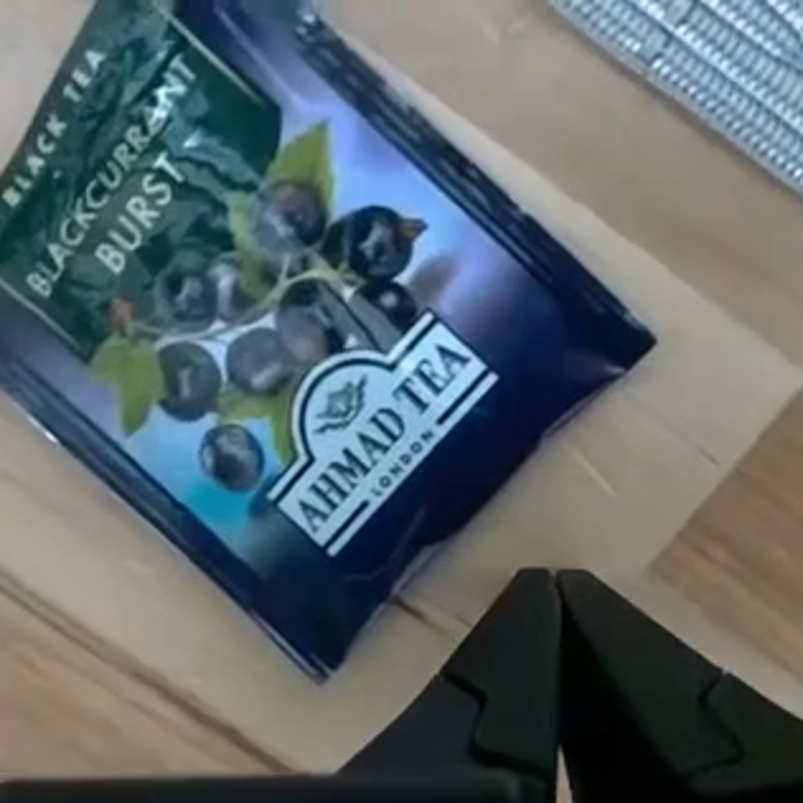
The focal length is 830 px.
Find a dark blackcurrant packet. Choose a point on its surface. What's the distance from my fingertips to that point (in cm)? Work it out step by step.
Where the fingertips would meet: at (564, 601), depth ≈ 10.9 cm
Dark blackcurrant packet: at (260, 296), depth ≈ 10.6 cm
Forward = object depth − fingertip depth = 10.6 − 10.9 = -0.3 cm
Right of the fingertips ≈ -3.9 cm
Down from the fingertips ≈ -4.0 cm
Straight-line distance = √(forward² + right² + down²) = √((-0.3)² + (-3.9)² + (-4.0)²) = 5.6 cm
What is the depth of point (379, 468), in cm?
10.8
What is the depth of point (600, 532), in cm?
10.6
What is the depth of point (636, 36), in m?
0.092
